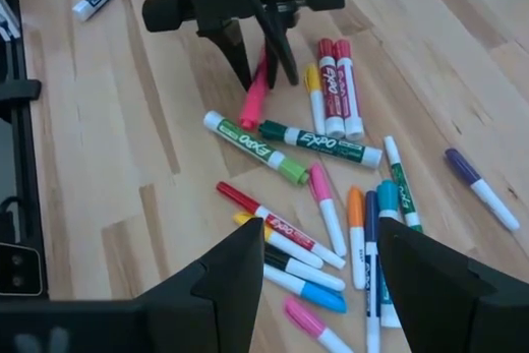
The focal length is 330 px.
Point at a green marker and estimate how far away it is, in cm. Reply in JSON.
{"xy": [295, 173], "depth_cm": 30.7}
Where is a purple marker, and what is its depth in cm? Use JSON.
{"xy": [463, 168], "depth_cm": 30.2}
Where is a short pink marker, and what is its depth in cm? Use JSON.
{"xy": [250, 114], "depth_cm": 32.8}
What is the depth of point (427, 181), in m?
0.310
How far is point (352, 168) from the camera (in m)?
0.319
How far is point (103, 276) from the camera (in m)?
0.295
